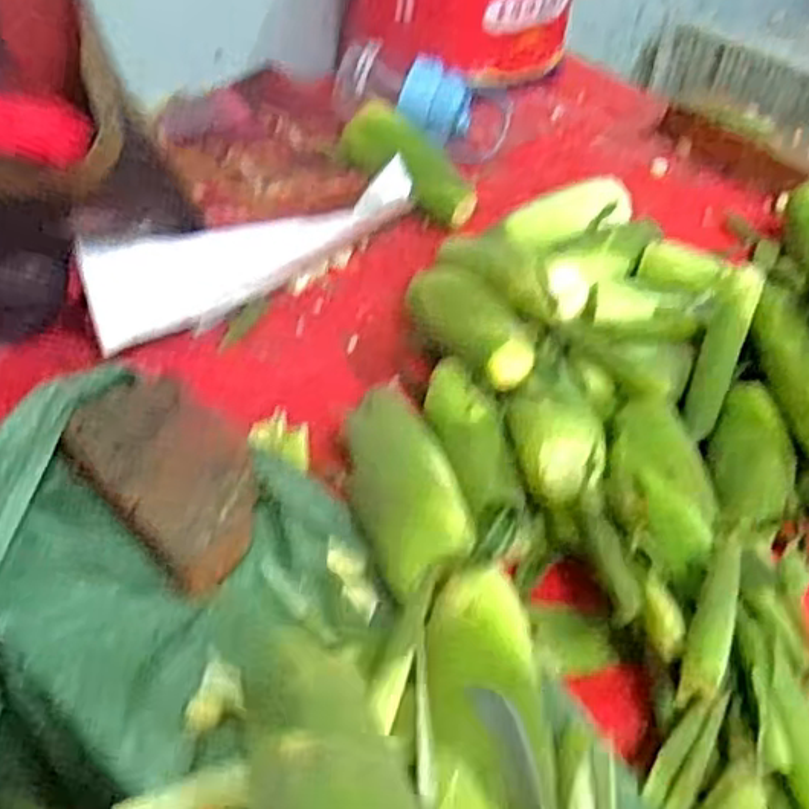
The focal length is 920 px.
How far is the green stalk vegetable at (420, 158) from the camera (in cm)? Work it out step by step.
Edge pixels: (346, 122), (474, 210)
True size ≈ 18.2 cm
Size in pixels = √((474 − 346)² + (210 − 122)²) = 155 px
Depth = focal length × true size / size in pixels = 920 × 18.2 / 155 = 108.0 cm
